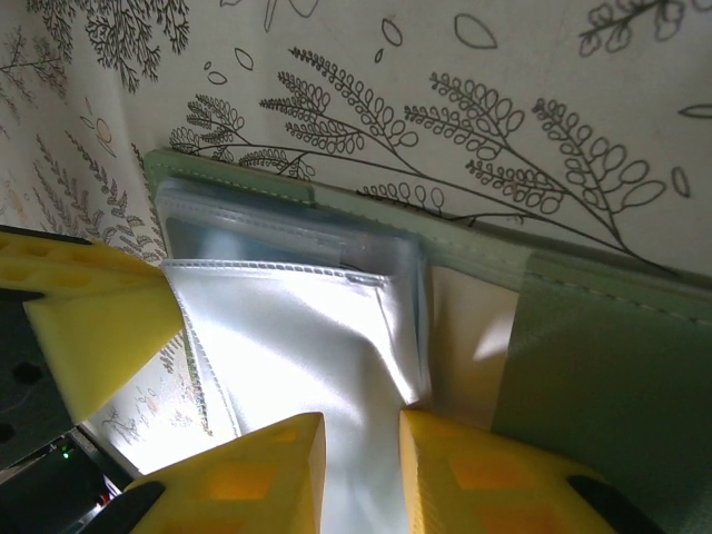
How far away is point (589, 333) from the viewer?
0.208 feet

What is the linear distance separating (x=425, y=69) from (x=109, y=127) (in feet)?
0.35

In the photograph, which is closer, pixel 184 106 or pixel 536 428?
pixel 536 428

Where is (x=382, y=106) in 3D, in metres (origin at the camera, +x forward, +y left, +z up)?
(0.072, -0.004, 0.027)

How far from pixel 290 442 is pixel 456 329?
1.40 inches

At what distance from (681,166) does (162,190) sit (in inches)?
4.05

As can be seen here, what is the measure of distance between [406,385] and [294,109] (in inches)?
2.27

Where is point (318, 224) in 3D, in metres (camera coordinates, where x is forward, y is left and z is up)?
(0.080, 0.007, 0.008)

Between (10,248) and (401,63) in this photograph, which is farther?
(10,248)

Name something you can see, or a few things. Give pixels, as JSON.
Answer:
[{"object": "clear sleeve", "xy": [300, 334]}]

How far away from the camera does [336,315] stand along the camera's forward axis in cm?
8.3

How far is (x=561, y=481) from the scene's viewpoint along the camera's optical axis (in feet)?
0.20

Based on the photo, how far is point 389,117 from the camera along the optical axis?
7.2 centimetres

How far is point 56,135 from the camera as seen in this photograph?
154mm

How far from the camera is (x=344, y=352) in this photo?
0.288 feet

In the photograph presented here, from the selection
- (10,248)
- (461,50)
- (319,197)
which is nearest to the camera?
(461,50)

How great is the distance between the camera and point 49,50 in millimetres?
131

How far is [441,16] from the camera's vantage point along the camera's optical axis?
0.198 ft
